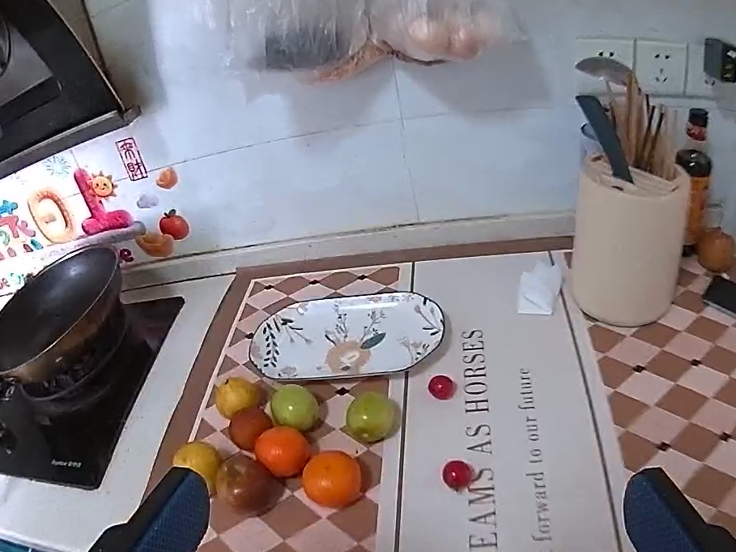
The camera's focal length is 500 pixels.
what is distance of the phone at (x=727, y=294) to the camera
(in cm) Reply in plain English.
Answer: Roughly 66.4 cm.
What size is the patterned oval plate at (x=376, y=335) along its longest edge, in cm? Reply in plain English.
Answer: 28.1 cm end to end.
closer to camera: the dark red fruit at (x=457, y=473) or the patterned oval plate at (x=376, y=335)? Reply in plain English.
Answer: The dark red fruit is in front.
